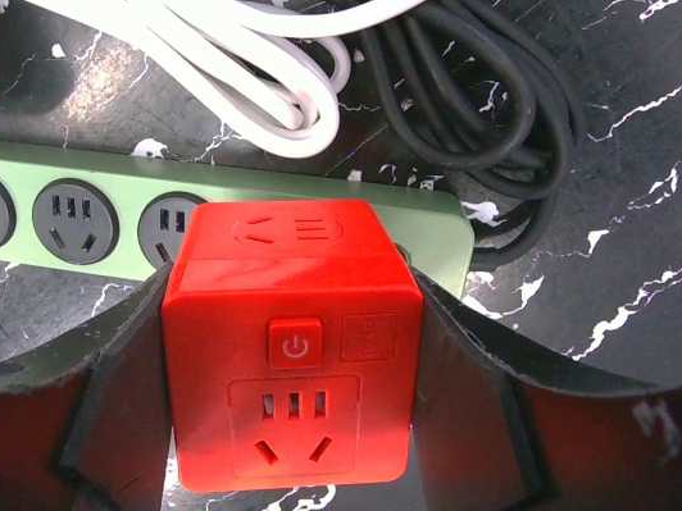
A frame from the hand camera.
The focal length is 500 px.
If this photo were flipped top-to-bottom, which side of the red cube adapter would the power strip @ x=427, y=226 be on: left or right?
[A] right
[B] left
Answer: A
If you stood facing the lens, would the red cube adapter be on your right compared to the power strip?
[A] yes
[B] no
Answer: A
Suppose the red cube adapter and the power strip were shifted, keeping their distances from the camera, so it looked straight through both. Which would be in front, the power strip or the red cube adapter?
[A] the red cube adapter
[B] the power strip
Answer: A
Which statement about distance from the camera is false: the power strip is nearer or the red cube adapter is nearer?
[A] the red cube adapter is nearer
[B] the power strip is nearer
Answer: B
